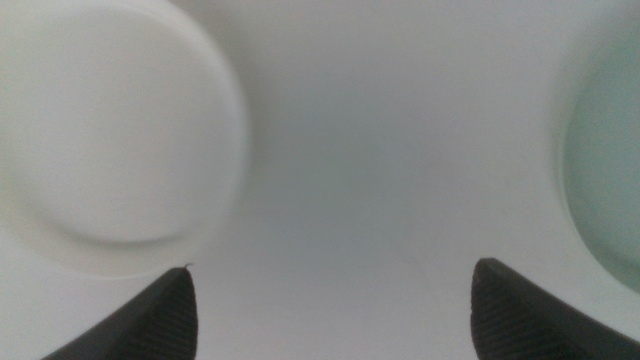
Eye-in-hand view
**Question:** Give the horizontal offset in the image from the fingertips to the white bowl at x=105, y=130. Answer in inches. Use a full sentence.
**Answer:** Lining my fingers up with the white bowl at x=105, y=130 takes a sideways move of 5.6 in to the left.

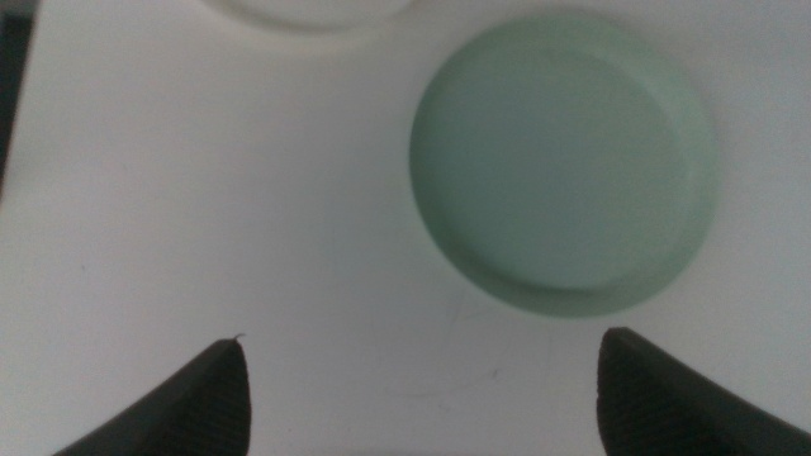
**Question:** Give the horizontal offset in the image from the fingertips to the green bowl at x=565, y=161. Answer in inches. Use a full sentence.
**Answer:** Lining my fingers up with the green bowl takes a sideways move of 3.7 in to the right.

